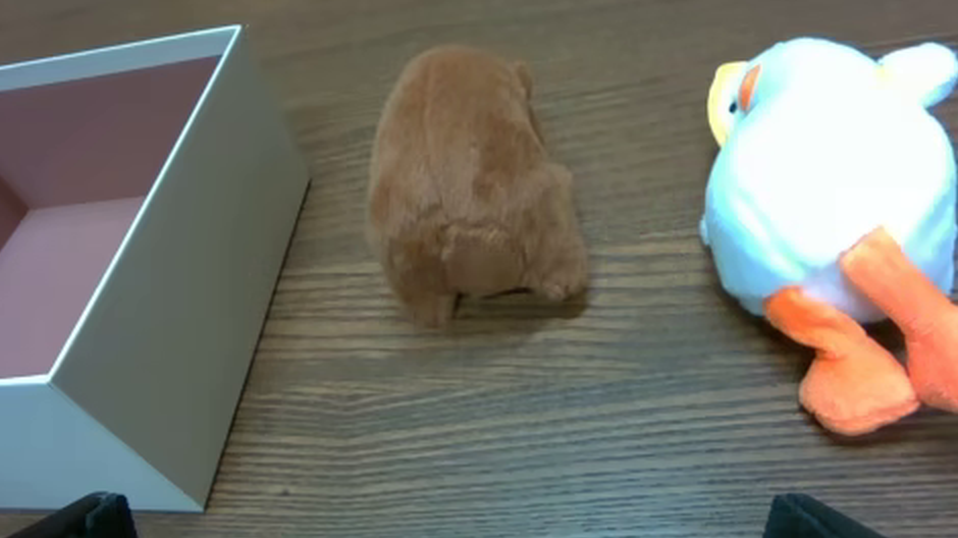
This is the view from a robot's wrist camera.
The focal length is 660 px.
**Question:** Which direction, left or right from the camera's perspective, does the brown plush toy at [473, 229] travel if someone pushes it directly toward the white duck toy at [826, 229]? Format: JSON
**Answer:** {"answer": "right"}

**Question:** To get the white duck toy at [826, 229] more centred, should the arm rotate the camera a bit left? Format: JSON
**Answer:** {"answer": "no"}

